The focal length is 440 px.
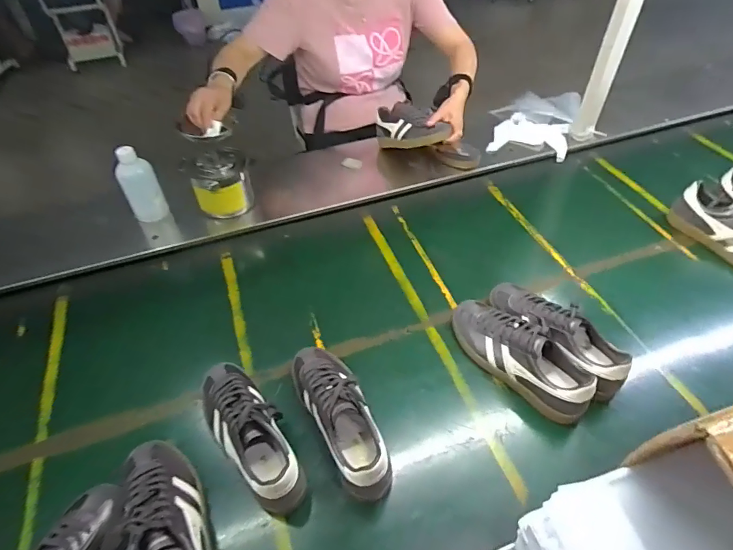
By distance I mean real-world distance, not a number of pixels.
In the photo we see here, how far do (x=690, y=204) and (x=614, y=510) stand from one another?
78.1 centimetres

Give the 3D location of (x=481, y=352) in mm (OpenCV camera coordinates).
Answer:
(207, 140, 787)

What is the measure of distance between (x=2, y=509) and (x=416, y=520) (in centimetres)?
61.7

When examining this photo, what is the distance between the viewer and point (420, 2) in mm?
1153

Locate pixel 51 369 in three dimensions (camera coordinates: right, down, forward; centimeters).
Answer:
(-57.6, 17.2, 79.5)

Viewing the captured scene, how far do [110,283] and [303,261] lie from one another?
42.6 cm

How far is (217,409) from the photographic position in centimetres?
68.6

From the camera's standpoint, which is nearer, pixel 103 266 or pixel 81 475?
pixel 81 475

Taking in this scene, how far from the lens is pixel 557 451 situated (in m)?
0.702

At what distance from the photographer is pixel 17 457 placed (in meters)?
0.695

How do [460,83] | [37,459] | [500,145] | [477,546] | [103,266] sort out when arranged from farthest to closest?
[500,145] → [460,83] → [103,266] → [37,459] → [477,546]

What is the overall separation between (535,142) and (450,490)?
0.989 meters

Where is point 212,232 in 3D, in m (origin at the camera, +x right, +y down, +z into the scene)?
(-0.372, -0.102, 1.055)

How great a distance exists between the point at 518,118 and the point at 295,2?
70.0cm

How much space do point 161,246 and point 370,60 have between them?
72.8 centimetres

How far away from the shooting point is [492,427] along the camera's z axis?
2.353 ft

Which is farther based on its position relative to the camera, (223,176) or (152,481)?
(223,176)

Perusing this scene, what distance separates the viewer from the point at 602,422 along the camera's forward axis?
739 mm

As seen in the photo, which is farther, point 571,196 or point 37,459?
point 571,196

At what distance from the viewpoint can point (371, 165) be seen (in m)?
1.368

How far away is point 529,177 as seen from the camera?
4.163 ft

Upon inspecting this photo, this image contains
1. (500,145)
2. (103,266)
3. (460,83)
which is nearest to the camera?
(103,266)

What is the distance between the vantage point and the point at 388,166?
126.9 centimetres
